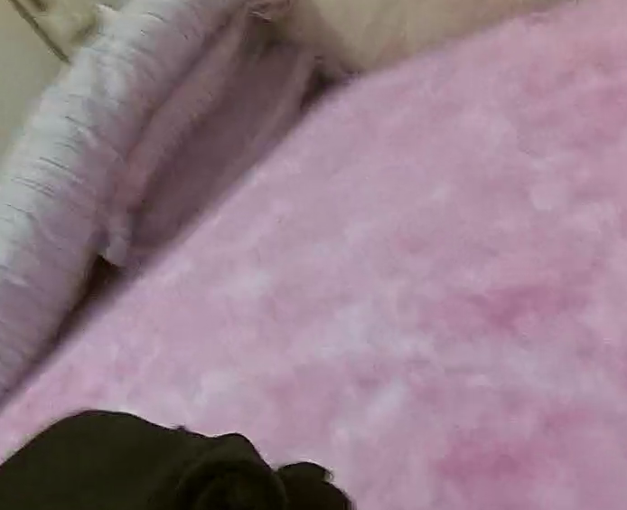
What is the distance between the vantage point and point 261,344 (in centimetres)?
45.5

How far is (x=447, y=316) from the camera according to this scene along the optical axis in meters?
0.326

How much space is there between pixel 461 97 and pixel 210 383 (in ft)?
1.125

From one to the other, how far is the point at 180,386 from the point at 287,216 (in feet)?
0.715

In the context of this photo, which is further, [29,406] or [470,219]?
[29,406]

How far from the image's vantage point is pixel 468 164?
18.41 inches

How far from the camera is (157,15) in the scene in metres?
0.871

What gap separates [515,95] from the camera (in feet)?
1.676

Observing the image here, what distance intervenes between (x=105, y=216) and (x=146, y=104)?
157mm

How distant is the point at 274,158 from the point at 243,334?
426 mm

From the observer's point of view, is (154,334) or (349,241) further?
(154,334)

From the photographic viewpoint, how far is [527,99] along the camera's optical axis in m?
0.489

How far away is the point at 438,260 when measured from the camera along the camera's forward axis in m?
0.381

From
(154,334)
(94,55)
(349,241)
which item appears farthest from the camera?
(94,55)

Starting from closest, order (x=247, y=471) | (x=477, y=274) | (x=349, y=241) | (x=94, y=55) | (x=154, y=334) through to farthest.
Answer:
(x=247, y=471) → (x=477, y=274) → (x=349, y=241) → (x=154, y=334) → (x=94, y=55)

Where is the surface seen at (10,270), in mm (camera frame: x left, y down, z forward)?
(364, 7, 779)

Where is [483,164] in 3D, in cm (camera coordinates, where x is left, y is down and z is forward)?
(-11.3, -6.4, 44.9)

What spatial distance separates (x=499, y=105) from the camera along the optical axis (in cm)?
51.7

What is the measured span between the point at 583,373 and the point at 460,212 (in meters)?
0.197

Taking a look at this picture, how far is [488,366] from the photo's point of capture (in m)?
0.272

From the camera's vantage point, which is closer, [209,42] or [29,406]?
[29,406]

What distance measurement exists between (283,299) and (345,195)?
0.136m

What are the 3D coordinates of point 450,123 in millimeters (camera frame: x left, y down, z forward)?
(-113, -113, 558)
